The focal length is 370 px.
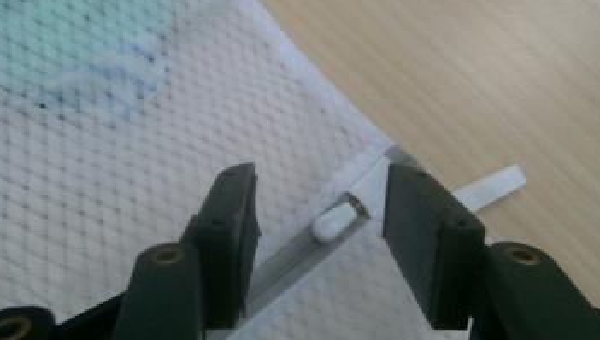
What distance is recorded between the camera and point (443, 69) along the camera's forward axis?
0.631ft

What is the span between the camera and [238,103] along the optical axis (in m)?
0.172

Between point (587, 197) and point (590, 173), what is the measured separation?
0.013 metres

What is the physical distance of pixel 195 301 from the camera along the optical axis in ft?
0.190

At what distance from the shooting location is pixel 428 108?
18.3cm

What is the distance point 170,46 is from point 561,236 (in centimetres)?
19.8

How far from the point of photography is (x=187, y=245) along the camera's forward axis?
0.072m

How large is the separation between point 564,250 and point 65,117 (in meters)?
0.223

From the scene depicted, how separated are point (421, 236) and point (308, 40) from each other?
0.137 m

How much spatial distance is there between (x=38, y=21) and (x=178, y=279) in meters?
0.159

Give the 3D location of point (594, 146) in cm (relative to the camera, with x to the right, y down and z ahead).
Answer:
(14.3, -1.2, 18.5)

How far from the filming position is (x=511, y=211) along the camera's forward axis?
16.9cm

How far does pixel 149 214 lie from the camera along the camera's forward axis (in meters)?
0.150

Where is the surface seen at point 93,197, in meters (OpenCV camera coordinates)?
(-0.084, 0.011, 0.148)

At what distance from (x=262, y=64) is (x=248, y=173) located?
9.9cm

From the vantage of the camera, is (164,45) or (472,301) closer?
(472,301)

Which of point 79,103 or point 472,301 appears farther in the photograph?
point 79,103

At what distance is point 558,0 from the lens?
217mm

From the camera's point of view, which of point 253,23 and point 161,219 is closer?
point 161,219

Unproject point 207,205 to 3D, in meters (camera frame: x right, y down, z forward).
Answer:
(-0.021, 0.008, 0.082)

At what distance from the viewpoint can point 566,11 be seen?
21.5 centimetres

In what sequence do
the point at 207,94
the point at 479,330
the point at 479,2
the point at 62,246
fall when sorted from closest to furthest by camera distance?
the point at 479,330
the point at 62,246
the point at 207,94
the point at 479,2

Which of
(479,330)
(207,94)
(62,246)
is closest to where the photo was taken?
(479,330)
